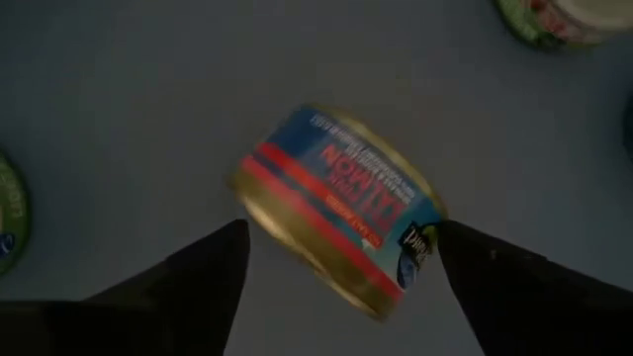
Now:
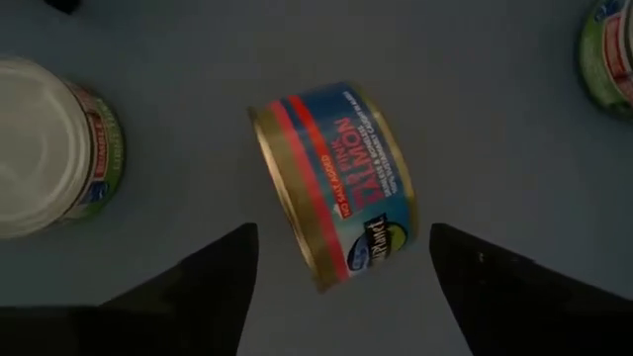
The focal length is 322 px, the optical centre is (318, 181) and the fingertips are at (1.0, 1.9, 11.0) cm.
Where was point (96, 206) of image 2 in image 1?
[4, 263]
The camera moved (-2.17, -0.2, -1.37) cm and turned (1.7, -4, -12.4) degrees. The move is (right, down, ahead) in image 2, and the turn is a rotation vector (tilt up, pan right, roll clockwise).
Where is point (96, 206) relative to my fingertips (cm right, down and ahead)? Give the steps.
Match in image 1: (4, 263)
Lens distortion: small
With the camera's turn undone = (4, 263) rotated by (-1.7, 4, 12.4) degrees = (33, 204)
Parallax in x = 33 − 96 = -63 px
Pixels from centre = 33 − 318 = -285 px
Depth = (focal length × move right − pixels from centre × move ahead) ÷ parallax = (322 × (-2.17) − (-285) × (-1.37)) ÷ (-63) = (-698.74 − 390.45) ÷ (-63) = -1089.19 ÷ (-63) = 17.3 cm
Right of the camera ≈ -12.1 cm
Down from the camera ≈ 1.4 cm
Offset = (right, down, depth) − fingertips = (-12.1, 1.4, 17.3) − (1.0, 1.9, 11.0) = (-13.1, -0.5, 6.3) cm
Between the fingers? no
